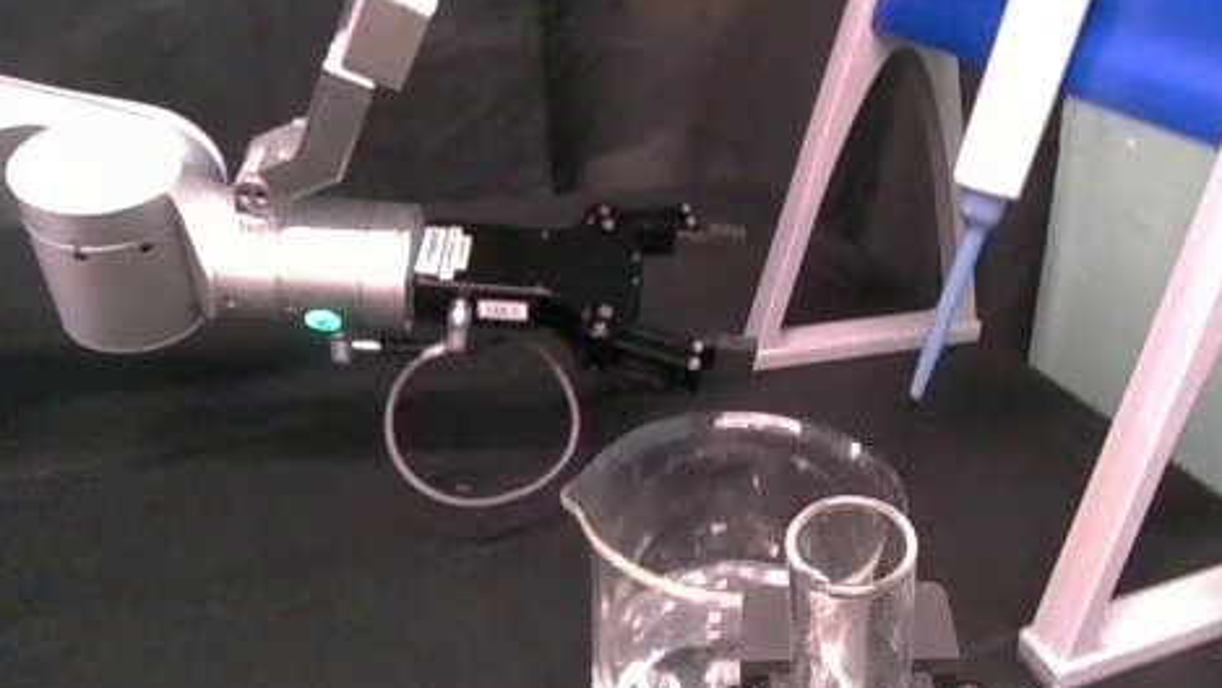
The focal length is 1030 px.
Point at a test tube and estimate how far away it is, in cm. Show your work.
Position in the image: (853, 548)
Opposite edges: (793, 660), (910, 660)
Apparent size = 910 - 793 = 117 px
True size ~ 1.6 cm
Depth = focal length * true size / apparent size = 1030 * 1.6 / 117 = 14.1 cm
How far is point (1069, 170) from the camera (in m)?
1.011
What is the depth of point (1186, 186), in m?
0.889
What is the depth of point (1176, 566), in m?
0.480
